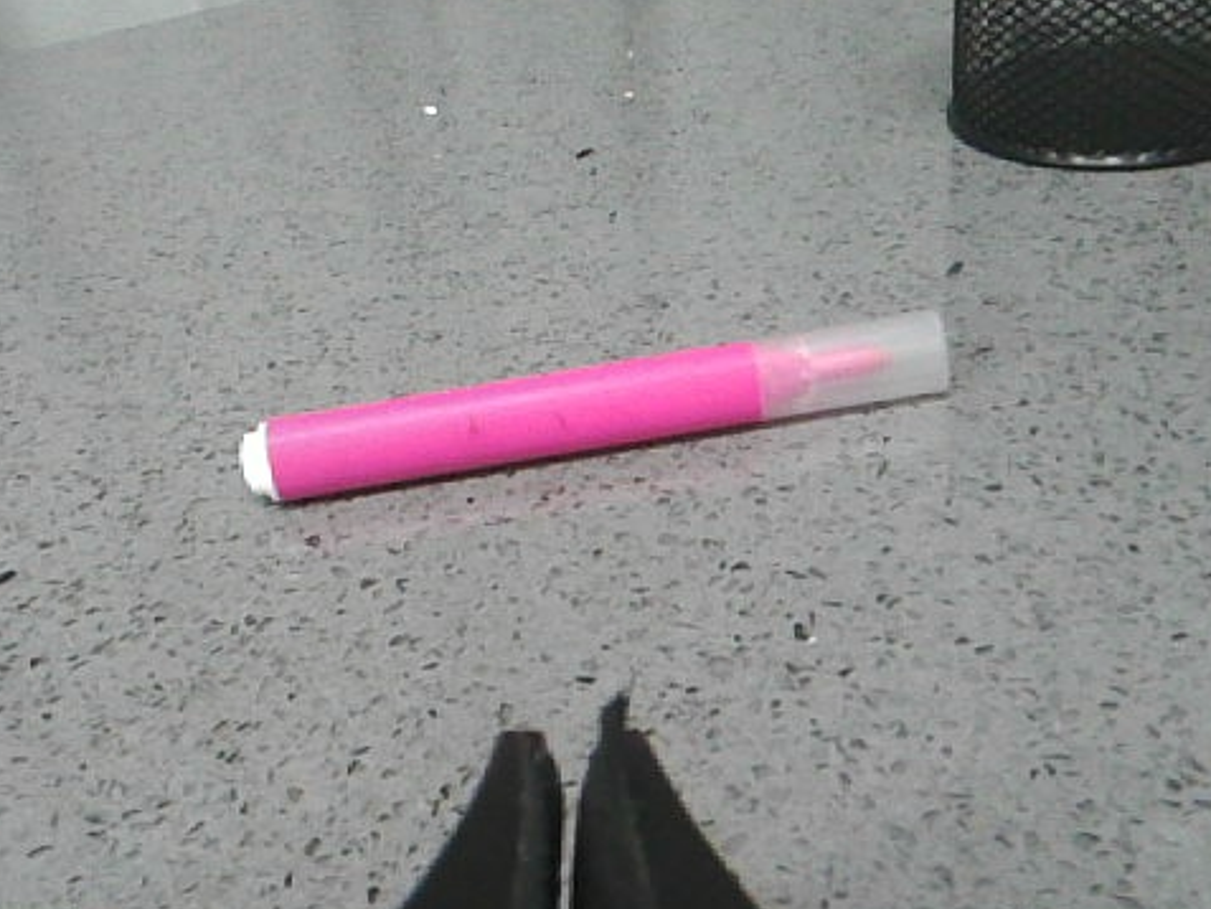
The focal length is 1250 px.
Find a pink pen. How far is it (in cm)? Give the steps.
Location: (569, 415)
Edges: (242, 467), (949, 351)
Span in pixels = √((949 − 242)² + (467 − 351)²) = 716 px
Real span ≈ 13.2 cm
Depth = focal length × real span / span in pixels = 1250 × 13.2 / 716 = 23.0 cm
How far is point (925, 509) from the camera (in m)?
0.209
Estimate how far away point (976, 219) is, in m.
0.289
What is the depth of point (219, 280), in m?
0.326
